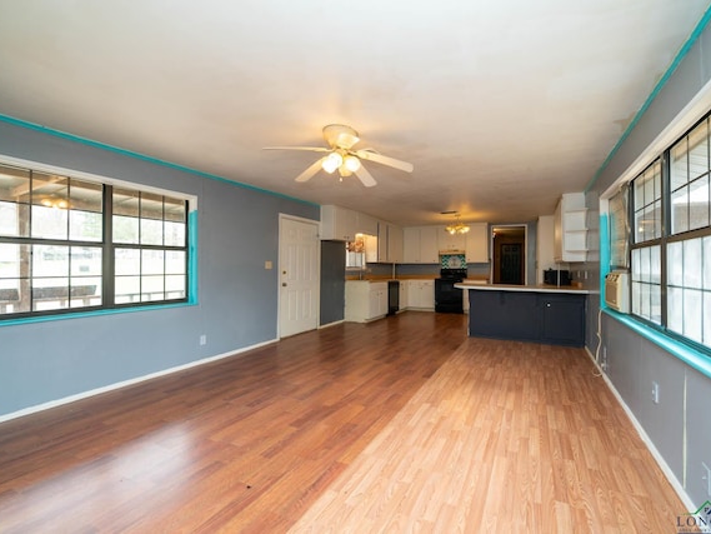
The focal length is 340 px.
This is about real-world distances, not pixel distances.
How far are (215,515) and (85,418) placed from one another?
1.83 meters

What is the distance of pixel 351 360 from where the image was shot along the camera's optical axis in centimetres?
440

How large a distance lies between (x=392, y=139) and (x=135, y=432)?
3084 mm

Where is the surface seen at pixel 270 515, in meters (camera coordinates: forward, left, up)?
(1.69, 0.41, -1.22)

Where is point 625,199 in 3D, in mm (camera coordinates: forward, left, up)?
(3057, -2458, 612)

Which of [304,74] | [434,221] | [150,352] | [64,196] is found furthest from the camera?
[434,221]

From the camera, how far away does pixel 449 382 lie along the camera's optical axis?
3.58 meters

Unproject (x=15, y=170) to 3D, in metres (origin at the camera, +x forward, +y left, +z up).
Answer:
(2.88, 2.80, 0.79)

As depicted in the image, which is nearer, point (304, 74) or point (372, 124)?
point (304, 74)

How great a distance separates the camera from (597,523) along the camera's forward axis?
159 centimetres

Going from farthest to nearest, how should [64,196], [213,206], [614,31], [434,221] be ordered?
[434,221]
[213,206]
[64,196]
[614,31]

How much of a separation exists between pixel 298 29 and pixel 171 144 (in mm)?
2176

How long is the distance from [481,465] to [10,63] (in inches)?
144

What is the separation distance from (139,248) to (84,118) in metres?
1.40

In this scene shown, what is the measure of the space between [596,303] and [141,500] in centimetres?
471

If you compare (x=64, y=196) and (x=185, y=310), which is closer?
(x=64, y=196)

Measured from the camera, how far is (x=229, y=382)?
362 centimetres

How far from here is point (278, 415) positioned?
280 centimetres

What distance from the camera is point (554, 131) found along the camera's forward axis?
2.86 metres

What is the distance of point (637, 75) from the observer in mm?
1999

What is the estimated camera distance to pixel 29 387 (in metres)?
2.88

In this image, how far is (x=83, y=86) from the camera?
7.40 feet

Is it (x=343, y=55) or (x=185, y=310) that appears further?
(x=185, y=310)
